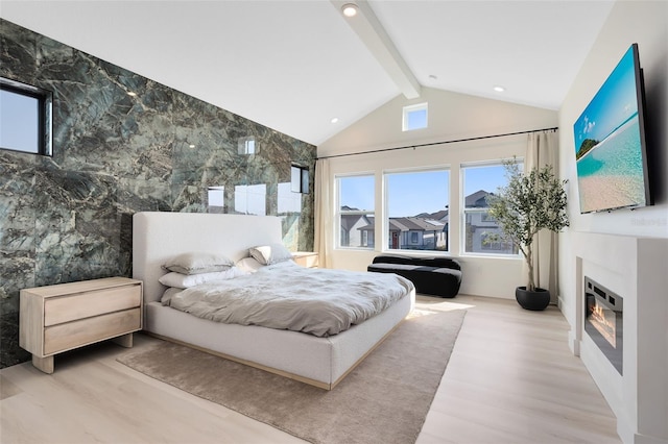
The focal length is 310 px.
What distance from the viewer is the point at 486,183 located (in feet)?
16.6

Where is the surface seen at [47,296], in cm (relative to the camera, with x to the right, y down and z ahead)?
(-216, 56, 233)

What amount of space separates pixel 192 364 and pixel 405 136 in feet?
15.7

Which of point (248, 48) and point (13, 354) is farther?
point (248, 48)

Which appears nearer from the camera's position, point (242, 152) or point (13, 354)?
point (13, 354)

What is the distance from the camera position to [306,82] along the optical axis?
448cm

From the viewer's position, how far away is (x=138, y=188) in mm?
3414

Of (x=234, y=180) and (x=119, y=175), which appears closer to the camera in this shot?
(x=119, y=175)

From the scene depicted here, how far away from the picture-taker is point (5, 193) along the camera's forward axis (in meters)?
2.48

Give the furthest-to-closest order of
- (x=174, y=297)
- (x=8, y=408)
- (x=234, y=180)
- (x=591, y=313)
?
1. (x=234, y=180)
2. (x=174, y=297)
3. (x=591, y=313)
4. (x=8, y=408)

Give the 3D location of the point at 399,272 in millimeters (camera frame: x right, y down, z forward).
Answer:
(1052, 817, 4984)

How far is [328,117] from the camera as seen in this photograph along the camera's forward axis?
5.62 meters

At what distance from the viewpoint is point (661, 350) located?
4.94ft

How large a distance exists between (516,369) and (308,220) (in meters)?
4.51

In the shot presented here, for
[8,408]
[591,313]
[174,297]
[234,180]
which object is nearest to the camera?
[8,408]

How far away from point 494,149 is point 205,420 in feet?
16.7

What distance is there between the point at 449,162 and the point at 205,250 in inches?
160

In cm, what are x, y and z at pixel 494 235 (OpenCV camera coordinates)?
(252, 20, 485)

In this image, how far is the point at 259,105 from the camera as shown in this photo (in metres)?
4.63

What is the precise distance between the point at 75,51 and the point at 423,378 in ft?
13.7

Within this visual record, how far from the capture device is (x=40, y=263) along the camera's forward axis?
2.67 m

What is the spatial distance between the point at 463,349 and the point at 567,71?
3.21 metres

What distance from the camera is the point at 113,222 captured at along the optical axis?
3188 millimetres
